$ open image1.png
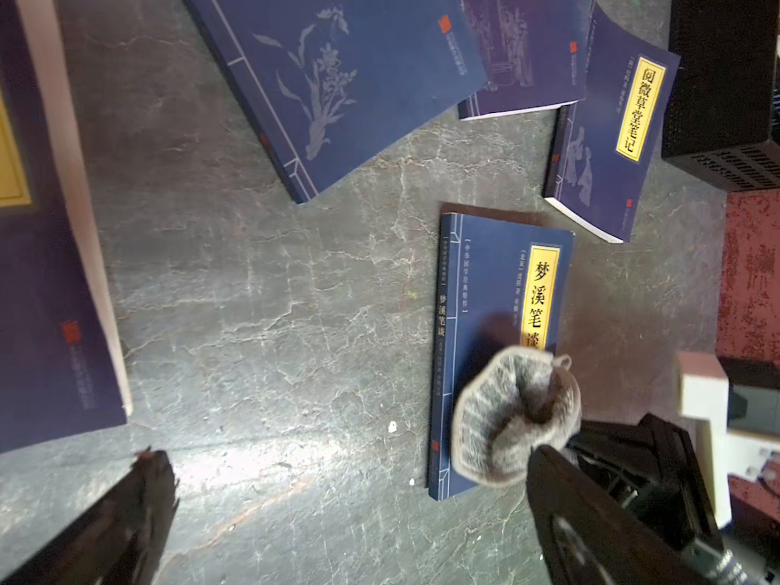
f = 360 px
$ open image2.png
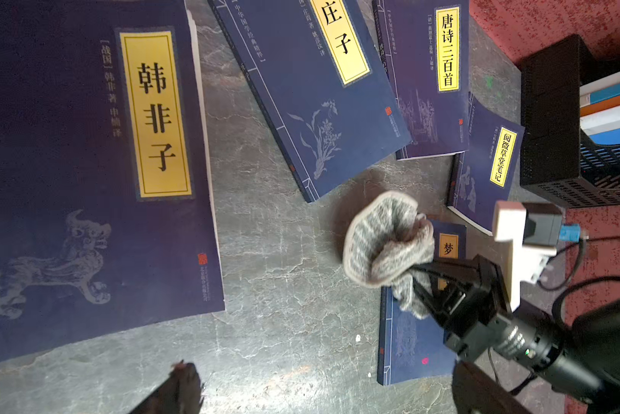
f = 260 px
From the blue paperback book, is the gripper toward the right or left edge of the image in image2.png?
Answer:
left
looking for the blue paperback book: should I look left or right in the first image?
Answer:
right
